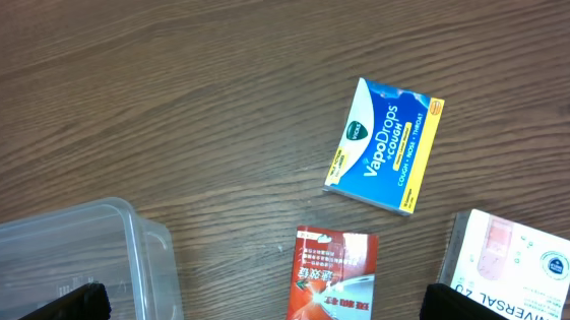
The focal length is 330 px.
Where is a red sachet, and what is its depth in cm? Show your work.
Position in the image: (334, 264)
Edge pixels: (292, 277), (372, 287)
Size in pixels = sqrt((372 - 292)**2 + (287 - 277)**2) = 81 px
True size ~ 6.8 cm
Distance = focal length * true size / size in pixels = 330 * 6.8 / 81 = 27.7 cm
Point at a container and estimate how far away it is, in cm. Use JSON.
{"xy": [20, 262], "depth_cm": 35.6}
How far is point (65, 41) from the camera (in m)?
0.41
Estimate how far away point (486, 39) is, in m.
0.34
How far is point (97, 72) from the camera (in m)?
0.40
